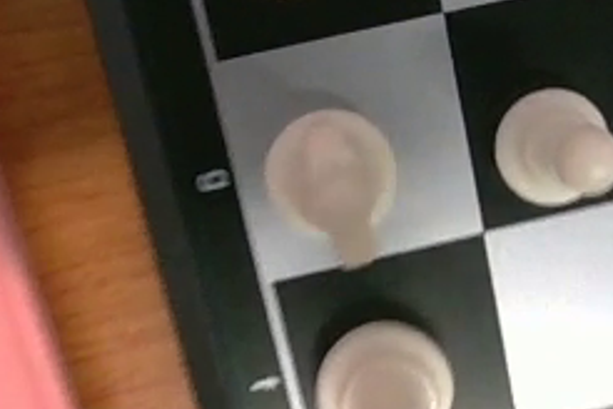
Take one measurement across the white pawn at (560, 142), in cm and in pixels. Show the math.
Actual size: about 1.5 cm
Edge pixels: (560, 91), (560, 203)
Apparent size = 203 - 91 = 112 px
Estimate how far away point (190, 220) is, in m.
0.136
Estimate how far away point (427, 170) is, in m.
0.138
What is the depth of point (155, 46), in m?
0.130
